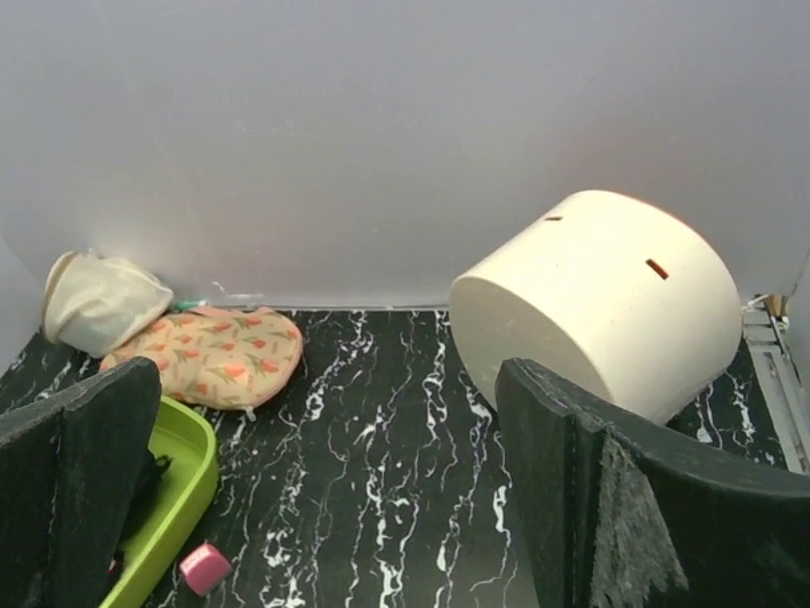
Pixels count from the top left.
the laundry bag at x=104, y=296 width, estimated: 159 mm
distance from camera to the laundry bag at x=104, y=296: 877 mm
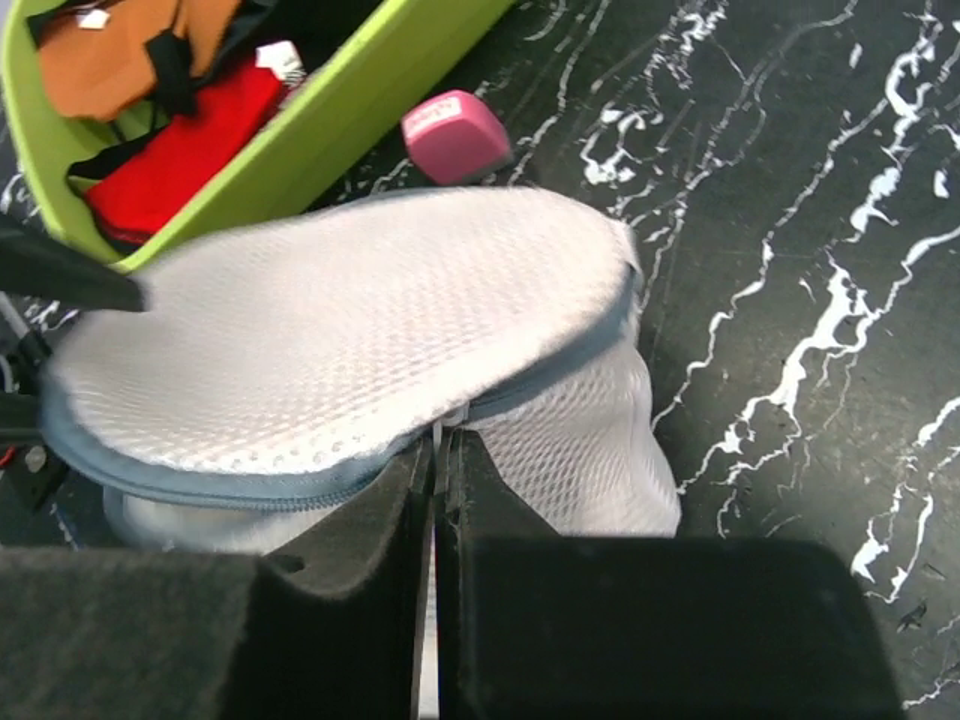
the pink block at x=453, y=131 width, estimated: 45 mm
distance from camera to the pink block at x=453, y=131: 310 mm
